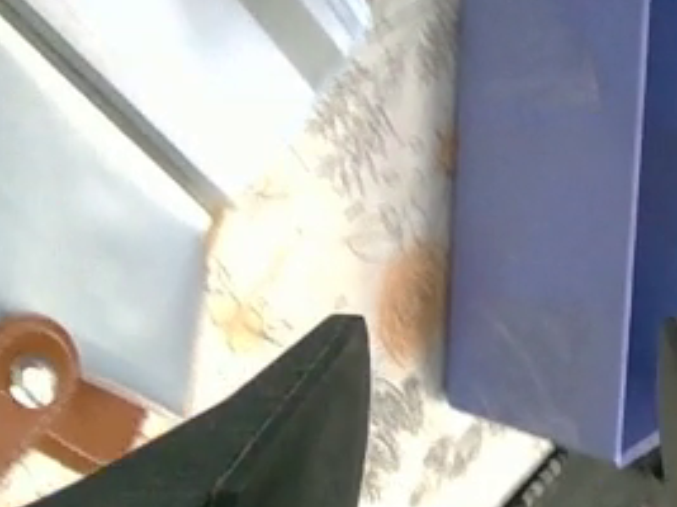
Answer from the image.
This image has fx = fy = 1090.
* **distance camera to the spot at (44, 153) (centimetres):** 24.2
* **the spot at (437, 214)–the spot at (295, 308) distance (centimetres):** 6.9
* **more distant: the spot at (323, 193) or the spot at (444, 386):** spot at (444, 386)
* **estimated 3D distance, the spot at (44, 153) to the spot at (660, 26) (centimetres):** 23.2
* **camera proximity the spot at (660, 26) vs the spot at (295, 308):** spot at (295, 308)
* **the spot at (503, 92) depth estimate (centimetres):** 35.1
